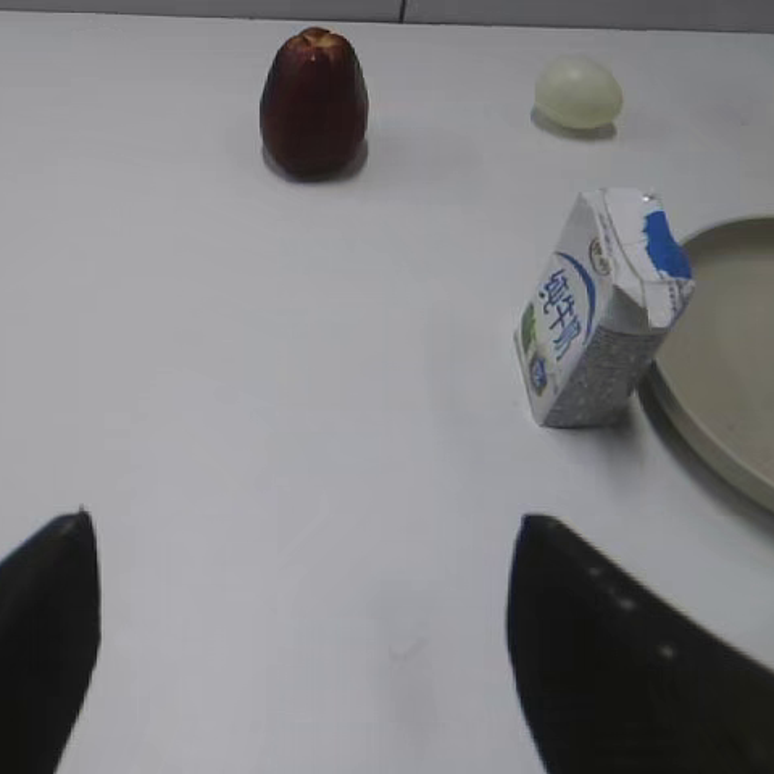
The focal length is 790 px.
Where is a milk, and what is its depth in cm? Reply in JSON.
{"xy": [602, 305], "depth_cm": 35.4}
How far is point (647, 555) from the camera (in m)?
0.378
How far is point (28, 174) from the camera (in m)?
0.519
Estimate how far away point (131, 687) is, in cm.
32.4
